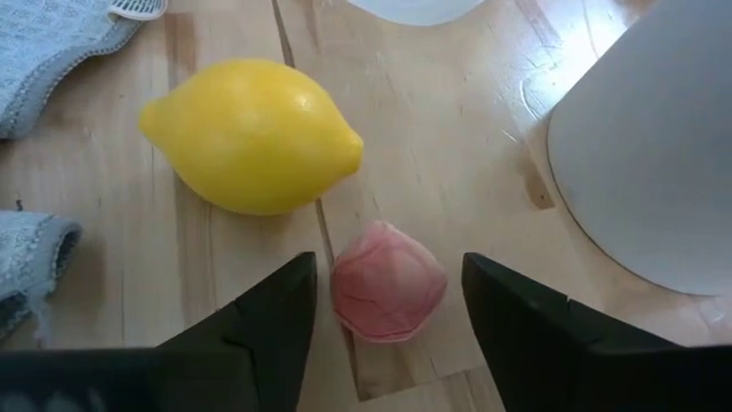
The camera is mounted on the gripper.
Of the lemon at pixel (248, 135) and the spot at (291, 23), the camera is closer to the lemon at pixel (248, 135).
